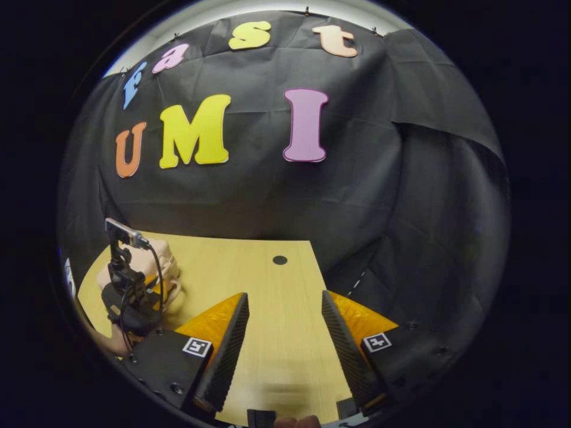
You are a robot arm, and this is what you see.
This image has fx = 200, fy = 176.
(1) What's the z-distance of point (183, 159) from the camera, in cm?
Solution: Point (183, 159) sits about 74.4cm away.
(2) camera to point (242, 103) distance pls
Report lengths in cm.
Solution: It's about 66.6cm away.
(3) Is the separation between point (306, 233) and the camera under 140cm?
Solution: yes
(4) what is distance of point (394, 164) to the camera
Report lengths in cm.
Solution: Roughly 80.6cm.
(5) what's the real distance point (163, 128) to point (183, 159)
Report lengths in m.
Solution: 0.210m
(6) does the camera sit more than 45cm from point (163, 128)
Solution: yes
